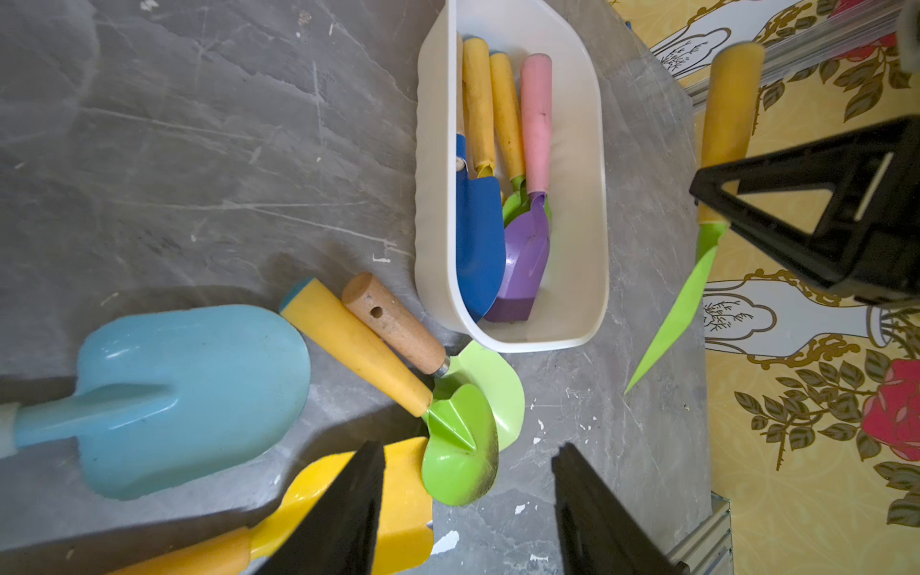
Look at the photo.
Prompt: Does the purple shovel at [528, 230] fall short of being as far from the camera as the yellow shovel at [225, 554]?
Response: no

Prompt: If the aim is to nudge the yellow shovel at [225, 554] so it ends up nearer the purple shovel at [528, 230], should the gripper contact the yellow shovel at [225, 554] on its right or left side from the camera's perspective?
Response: left

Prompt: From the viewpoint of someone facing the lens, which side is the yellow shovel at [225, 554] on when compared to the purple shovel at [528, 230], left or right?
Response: right

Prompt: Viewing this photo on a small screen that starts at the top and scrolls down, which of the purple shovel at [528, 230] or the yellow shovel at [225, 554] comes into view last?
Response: the yellow shovel

